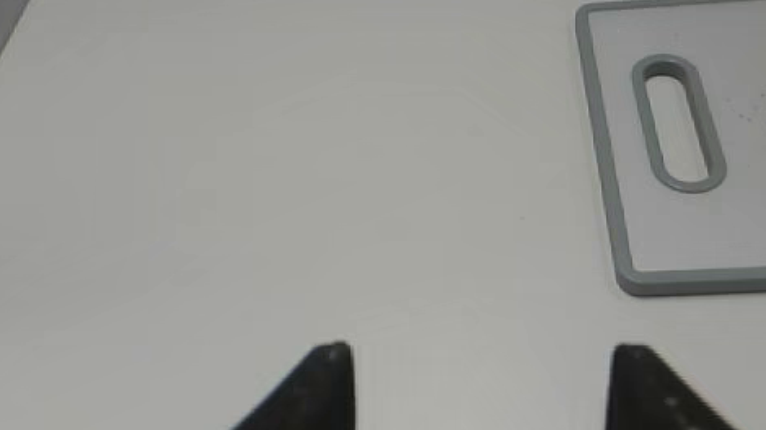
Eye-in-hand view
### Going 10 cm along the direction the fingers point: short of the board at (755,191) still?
yes

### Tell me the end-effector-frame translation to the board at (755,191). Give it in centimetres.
right 14.8 cm, down 7.5 cm, forward 29.5 cm

